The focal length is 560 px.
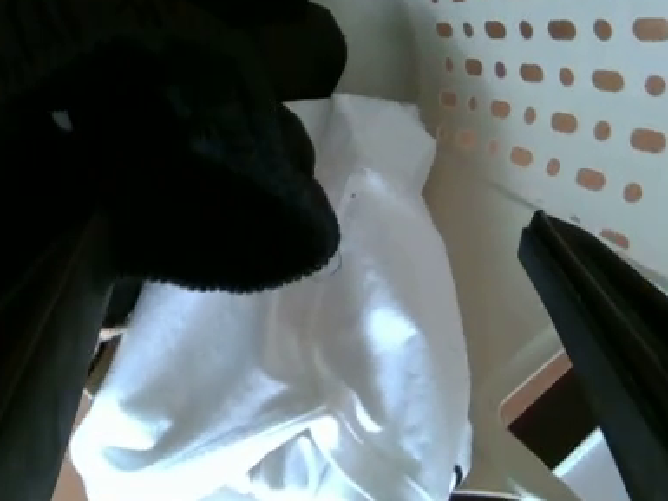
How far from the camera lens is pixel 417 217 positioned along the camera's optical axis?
375 mm

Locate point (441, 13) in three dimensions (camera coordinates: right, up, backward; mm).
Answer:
(95, 212, -517)

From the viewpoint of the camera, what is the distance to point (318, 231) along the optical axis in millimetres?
186

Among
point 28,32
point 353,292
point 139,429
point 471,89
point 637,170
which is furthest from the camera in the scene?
point 471,89

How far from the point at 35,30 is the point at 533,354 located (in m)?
0.36

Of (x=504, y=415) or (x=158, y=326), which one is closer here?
(x=158, y=326)

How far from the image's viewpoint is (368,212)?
36.2 centimetres

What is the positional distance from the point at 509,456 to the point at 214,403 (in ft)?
0.60

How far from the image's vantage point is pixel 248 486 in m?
0.29

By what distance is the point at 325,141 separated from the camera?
0.42m

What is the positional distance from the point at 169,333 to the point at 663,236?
318 mm

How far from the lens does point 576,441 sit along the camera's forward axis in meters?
0.82

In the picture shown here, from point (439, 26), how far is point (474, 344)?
0.30 m

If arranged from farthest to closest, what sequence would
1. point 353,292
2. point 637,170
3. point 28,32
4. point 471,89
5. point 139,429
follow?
point 471,89 → point 637,170 → point 353,292 → point 139,429 → point 28,32

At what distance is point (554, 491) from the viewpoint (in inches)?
12.74

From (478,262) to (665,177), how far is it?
0.14 metres

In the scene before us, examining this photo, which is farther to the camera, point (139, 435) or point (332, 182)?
point (332, 182)

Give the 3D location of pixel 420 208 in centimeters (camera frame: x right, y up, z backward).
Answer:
(5.8, 2.8, -38.7)

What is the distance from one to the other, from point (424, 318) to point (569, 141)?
0.21 m

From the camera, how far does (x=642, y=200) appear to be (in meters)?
0.40

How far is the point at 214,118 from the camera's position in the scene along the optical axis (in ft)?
0.56

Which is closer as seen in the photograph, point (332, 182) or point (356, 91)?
point (332, 182)

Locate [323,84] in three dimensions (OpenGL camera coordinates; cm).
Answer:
(-0.9, 13.7, -46.8)
